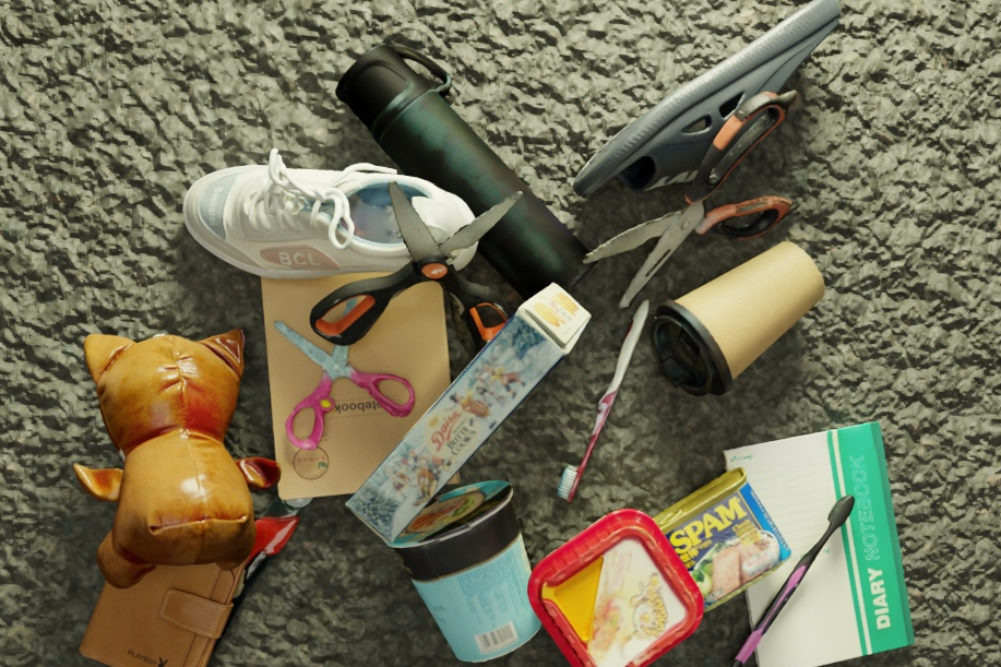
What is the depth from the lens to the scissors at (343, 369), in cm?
81.7
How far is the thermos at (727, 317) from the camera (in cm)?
84.7
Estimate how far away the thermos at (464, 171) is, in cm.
82.0
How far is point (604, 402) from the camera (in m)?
0.86
